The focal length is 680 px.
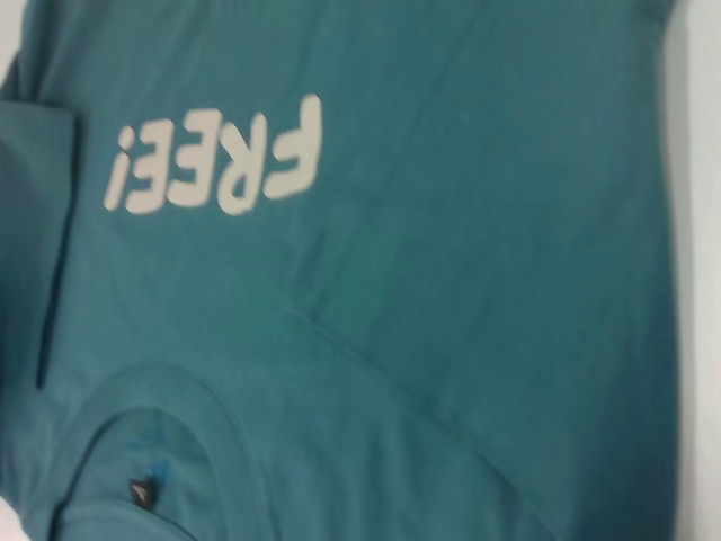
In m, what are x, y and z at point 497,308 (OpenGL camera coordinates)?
(0.047, -0.013, -0.248)

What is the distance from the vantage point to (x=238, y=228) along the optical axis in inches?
13.66

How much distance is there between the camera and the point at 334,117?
0.318m

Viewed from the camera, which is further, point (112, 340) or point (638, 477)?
point (112, 340)

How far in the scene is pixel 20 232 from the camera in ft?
1.587

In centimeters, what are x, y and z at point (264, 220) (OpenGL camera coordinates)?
(-5.1, 2.6, -33.6)

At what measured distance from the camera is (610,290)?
0.225 meters

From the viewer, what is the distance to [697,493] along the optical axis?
0.655 feet

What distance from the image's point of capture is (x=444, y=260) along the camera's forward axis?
26.6 centimetres

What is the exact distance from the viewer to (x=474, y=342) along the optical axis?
0.251 metres

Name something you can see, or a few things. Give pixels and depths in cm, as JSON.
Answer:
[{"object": "neck label", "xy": [140, 493], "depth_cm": 35.6}]

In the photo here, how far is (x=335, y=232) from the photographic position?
30.4cm

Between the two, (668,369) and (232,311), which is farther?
(232,311)

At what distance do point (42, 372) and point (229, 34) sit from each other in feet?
0.797

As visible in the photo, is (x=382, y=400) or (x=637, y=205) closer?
(x=637, y=205)

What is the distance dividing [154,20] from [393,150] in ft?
0.758

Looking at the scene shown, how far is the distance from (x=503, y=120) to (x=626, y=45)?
49 millimetres

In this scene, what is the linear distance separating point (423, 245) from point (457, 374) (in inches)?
2.13
